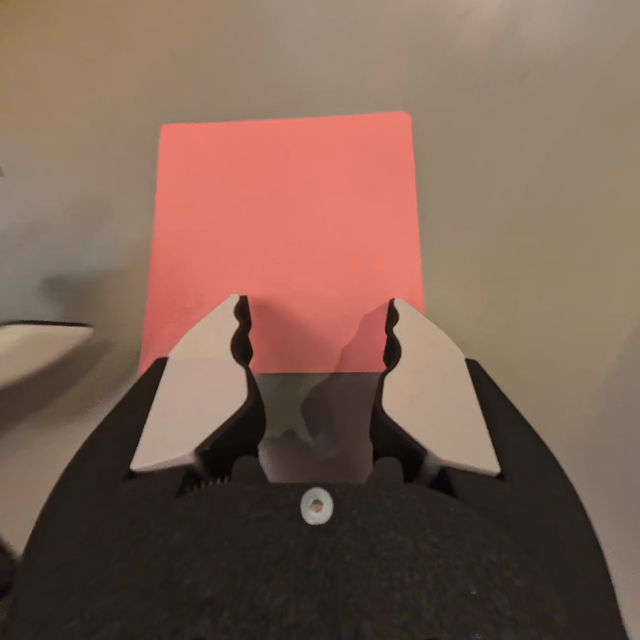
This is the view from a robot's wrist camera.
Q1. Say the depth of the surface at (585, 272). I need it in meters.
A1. about 0.143 meters

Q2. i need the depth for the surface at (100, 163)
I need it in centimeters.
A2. about 16.5 centimeters

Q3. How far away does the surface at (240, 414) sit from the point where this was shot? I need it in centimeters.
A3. about 6.9 centimeters

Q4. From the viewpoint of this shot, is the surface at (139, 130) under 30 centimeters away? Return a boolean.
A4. true

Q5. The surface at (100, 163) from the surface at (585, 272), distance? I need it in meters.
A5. about 0.287 meters

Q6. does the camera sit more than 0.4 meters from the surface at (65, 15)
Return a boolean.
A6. false

